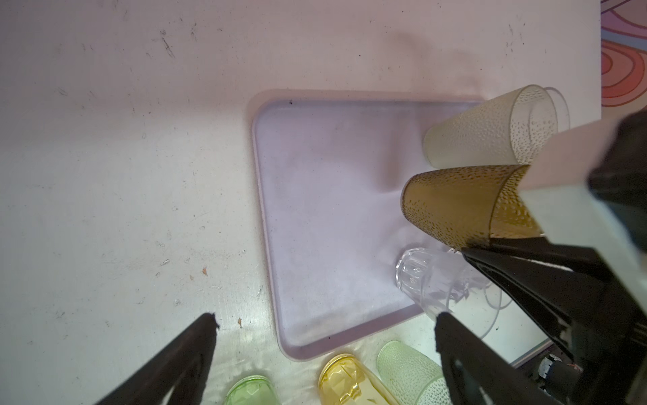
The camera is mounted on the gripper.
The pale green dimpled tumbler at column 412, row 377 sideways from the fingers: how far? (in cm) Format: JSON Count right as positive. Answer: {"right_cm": 10.2}
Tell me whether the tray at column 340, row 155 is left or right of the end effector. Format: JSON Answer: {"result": "right"}
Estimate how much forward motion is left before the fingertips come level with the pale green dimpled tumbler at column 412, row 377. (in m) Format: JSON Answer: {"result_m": 0.084}
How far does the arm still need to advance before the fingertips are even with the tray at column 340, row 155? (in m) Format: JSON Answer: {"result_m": 0.197}
